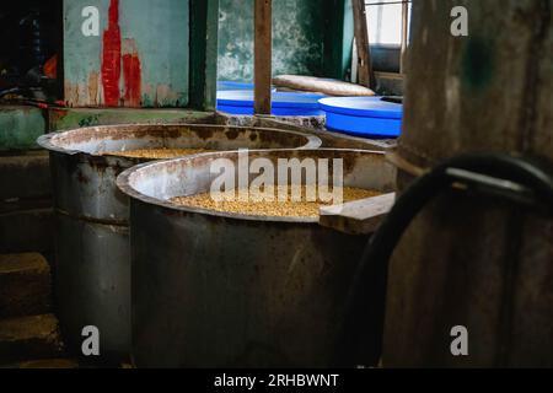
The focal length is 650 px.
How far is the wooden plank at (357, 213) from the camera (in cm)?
175.4
